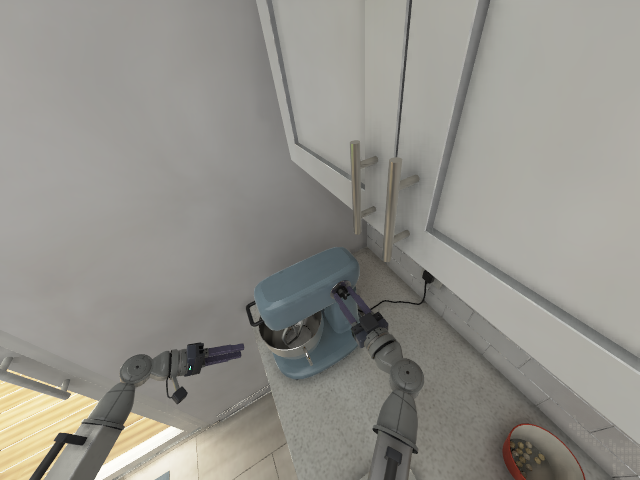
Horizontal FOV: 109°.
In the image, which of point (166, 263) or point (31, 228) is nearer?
point (31, 228)

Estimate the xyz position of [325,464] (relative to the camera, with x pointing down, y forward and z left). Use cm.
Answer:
(58.4, 59.2, -1.4)

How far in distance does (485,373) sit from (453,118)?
2.684 ft

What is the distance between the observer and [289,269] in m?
0.644

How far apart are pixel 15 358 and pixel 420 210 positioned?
118.6cm

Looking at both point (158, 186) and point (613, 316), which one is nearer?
point (613, 316)

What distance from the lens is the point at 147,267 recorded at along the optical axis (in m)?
0.703

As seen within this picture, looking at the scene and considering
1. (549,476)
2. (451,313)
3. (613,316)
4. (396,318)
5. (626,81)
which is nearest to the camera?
(626,81)

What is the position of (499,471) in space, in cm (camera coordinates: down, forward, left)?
(55.3, 54.4, -42.9)

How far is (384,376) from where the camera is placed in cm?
72.2

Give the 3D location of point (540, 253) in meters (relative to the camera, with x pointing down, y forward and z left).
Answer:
(0.010, 0.173, -0.168)

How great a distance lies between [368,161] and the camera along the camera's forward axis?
0.282 metres

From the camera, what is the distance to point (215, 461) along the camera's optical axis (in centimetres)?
131.8

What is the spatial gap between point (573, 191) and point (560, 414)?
2.513 ft

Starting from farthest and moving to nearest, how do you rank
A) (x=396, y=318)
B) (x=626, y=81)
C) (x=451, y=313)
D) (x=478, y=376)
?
(x=396, y=318)
(x=451, y=313)
(x=478, y=376)
(x=626, y=81)

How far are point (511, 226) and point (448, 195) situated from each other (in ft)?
0.197

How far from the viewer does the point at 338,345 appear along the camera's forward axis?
2.550 ft

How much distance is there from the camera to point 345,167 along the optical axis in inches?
15.25

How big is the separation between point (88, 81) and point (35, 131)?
145 millimetres

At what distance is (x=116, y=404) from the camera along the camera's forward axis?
47.4 cm

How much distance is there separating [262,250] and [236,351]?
353 mm

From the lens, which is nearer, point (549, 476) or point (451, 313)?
point (549, 476)

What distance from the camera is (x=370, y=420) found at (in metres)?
0.646
